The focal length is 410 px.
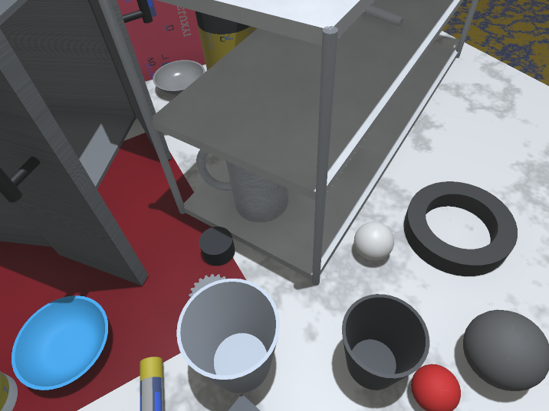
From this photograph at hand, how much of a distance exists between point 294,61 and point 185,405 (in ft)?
1.198

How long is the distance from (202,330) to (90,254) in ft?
0.524

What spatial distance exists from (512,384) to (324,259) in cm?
19.9

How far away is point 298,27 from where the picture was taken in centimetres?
23.0

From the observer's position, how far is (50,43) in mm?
548

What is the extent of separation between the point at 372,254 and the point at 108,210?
26.7cm

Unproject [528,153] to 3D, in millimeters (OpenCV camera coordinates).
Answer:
(338, -70, 551)

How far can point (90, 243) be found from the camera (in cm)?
41.1

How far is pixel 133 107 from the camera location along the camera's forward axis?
2.023 feet

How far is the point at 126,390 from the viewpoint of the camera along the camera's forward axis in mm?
391

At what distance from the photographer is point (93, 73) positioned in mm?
579

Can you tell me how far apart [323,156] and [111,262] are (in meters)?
0.270

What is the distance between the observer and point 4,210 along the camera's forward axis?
1.456 feet

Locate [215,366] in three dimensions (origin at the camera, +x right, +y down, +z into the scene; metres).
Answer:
(-0.057, 0.156, 0.397)

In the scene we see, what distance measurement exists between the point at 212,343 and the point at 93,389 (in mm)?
122

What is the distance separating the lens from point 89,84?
23.45 inches

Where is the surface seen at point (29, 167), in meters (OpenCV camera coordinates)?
(-0.185, -0.028, 0.304)

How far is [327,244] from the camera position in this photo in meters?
0.466
